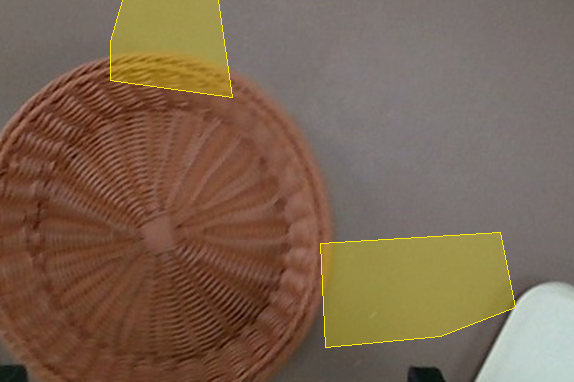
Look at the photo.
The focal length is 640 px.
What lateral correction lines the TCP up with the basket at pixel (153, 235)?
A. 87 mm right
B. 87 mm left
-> B
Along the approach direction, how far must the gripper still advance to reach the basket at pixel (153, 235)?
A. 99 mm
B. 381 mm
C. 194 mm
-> B
